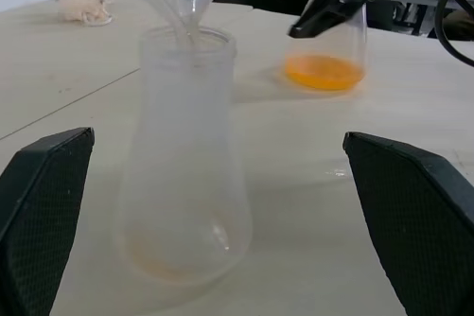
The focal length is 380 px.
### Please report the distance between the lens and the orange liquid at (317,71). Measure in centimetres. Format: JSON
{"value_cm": 43.3}

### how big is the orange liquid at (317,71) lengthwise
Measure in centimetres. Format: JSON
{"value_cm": 9.2}

